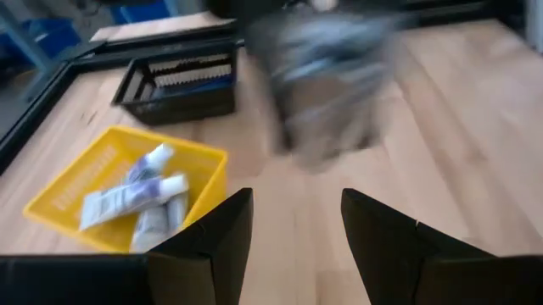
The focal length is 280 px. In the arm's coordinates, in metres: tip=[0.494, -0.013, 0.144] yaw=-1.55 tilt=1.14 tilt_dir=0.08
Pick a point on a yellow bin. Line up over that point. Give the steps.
Yellow bin: pixel (59, 199)
Spot straight below the gripper: below the picture
Offset right in the picture ~ -0.224 m
Offset up in the picture ~ 0.087 m
Picture right, in the arm's axes = (cos(yaw), sin(yaw)) = (cos(-1.55), sin(-1.55)) = (0.021, -1.000)
Picture up, in the arm's axes = (-sin(yaw), cos(yaw)) = (1.000, 0.021)
Move = offset right * picture right + offset up * picture up = -0.224 * (0.021, -1.000) + 0.087 * (1.000, 0.021) = (0.082, 0.226) m
Target = tip + move = (0.494, -0.013) + (0.082, 0.226) = (0.576, 0.213) m
Distance to move = sqrt(0.082**2 + 0.226**2) = 0.240 m
Lined up before moving (within 0.02 m)? 0.240 >= 0.02, so no
